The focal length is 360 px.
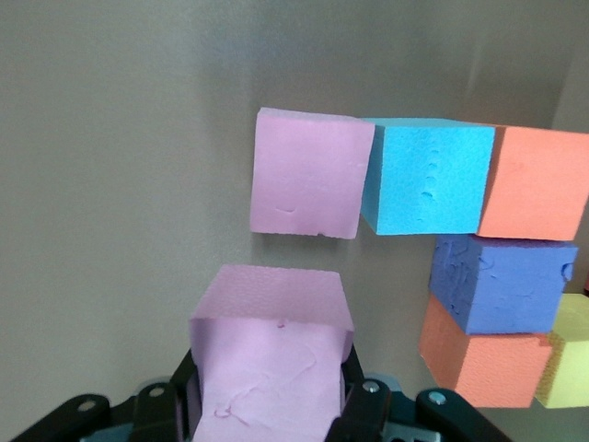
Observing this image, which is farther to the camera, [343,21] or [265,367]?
[343,21]

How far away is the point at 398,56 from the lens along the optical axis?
224 millimetres

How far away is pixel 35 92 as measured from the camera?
217 millimetres

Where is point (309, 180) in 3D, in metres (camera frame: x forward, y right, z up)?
(0.183, 0.007, 0.021)

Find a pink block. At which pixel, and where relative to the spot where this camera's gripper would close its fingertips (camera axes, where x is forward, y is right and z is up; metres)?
(271, 359), offset (-0.035, 0.002, 0.010)

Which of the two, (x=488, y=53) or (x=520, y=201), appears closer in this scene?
(x=520, y=201)

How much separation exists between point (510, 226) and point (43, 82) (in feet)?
0.952

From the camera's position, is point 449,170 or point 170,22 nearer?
point 449,170

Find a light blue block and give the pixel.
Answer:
[428, 175]

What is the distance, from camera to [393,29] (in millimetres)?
219

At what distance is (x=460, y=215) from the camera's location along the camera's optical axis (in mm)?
195

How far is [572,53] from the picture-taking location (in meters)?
0.231

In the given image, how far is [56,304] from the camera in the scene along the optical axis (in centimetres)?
26.7

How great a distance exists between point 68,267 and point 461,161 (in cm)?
27.0

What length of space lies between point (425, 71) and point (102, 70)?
0.202m

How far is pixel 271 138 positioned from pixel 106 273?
0.569 feet

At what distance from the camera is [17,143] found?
22.6cm

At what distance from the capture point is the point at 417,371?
1.031ft

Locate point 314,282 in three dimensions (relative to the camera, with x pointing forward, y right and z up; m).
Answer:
(0.167, 0.008, -0.028)
